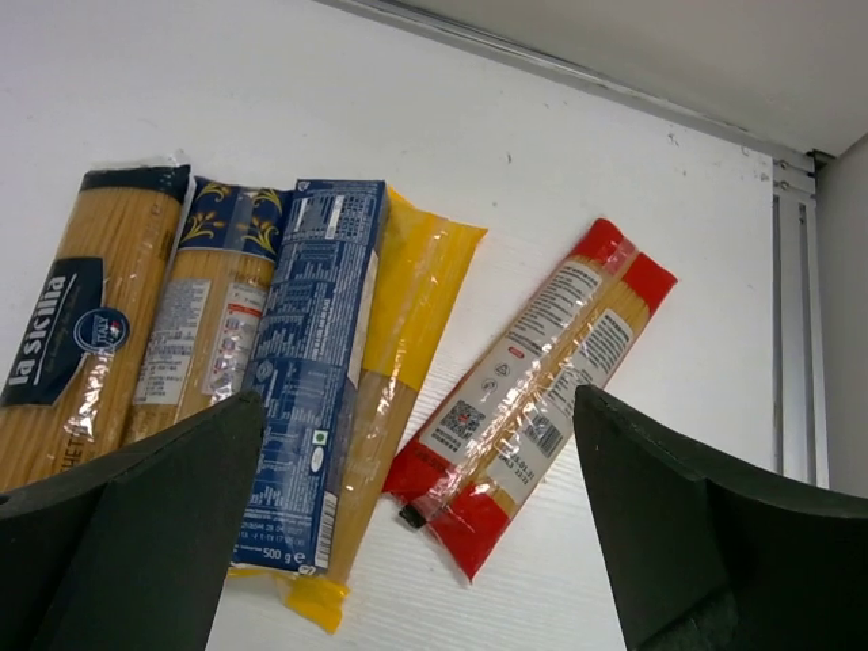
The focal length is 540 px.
In an unaltered print of this photo, which half, right or left, should you tell a friend to check for the dark label at x=49, y=356?
Options: left | right
-> left
To centre the dark label at x=49, y=356, which direction would be productive to pan, right or left?
Options: right | left
-> left
